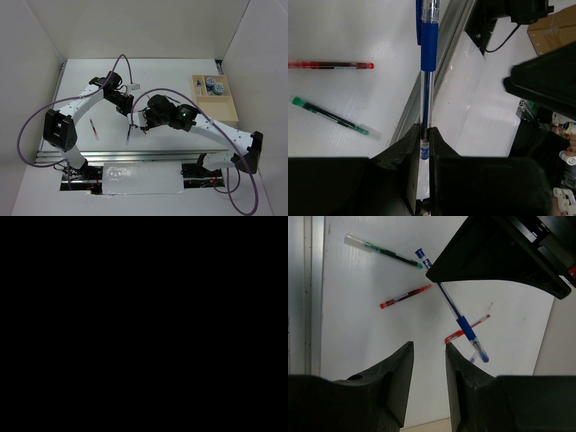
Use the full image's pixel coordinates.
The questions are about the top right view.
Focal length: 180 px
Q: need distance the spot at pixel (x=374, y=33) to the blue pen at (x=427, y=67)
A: 20.0 cm.
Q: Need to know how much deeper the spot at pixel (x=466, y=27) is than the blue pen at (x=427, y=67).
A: 29.4 cm.
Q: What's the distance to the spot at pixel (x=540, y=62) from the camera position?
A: 11.4 cm.
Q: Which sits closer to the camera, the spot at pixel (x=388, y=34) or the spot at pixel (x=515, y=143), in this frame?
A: The spot at pixel (x=388, y=34).
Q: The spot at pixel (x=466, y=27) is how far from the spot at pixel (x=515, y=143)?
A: 66.2 cm.
